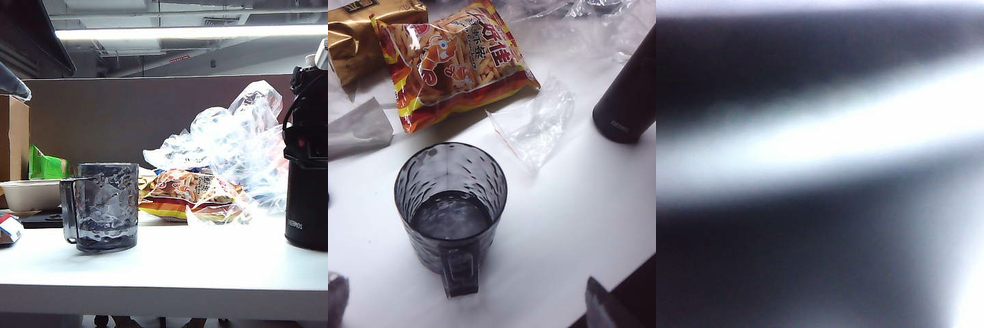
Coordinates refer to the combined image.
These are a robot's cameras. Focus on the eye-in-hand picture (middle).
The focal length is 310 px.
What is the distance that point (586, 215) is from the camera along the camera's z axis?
1.041 feet

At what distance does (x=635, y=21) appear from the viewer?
50.9cm

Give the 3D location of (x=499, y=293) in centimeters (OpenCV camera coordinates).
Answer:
(0.7, 11.1, 26.9)

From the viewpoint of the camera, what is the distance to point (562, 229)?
30.6 centimetres

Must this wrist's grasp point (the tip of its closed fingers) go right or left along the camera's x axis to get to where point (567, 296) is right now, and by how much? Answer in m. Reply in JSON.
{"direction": "right", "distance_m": 0.075}

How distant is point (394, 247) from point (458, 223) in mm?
61

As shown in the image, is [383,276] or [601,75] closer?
[383,276]

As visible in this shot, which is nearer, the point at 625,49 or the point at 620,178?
the point at 620,178

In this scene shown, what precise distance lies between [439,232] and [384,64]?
227 mm

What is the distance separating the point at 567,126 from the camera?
379mm

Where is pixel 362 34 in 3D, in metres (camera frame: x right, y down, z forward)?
(-0.143, -0.142, 0.344)

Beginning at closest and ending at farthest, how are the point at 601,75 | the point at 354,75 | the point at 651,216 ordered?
1. the point at 651,216
2. the point at 354,75
3. the point at 601,75

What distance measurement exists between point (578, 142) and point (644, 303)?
0.586 ft

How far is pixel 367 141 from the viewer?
0.326 m

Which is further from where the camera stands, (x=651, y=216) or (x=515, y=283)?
(x=651, y=216)

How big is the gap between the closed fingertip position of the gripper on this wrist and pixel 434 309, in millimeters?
185

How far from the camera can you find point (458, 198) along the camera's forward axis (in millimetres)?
296

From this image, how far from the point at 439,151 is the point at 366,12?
0.736 feet

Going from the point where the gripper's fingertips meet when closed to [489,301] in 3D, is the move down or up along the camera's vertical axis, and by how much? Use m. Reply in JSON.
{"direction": "down", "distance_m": 0.079}

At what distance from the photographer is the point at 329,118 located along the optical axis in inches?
13.37

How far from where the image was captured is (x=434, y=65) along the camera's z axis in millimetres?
316

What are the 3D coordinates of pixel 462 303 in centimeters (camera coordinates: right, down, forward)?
(-2.5, 11.7, 26.1)

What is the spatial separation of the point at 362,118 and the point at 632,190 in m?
0.294

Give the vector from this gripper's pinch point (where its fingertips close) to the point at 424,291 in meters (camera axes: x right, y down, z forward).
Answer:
(-0.048, 0.070, 0.168)

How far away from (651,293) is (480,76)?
0.917 feet

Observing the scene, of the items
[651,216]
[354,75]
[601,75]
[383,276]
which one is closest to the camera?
[383,276]

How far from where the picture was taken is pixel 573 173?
0.343 metres
